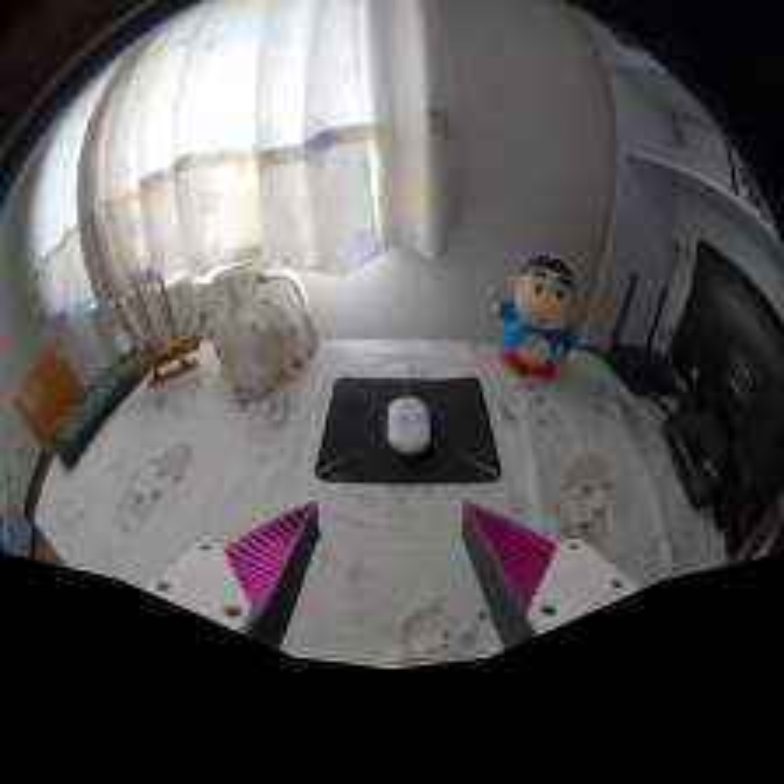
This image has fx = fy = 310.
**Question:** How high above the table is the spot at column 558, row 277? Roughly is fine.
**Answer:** 21cm.

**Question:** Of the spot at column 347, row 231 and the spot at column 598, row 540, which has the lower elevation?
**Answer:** The spot at column 598, row 540.

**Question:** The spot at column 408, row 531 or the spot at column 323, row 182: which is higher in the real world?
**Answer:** The spot at column 323, row 182.

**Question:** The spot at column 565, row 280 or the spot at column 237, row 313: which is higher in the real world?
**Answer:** The spot at column 565, row 280.

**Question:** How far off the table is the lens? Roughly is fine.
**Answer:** 35cm.

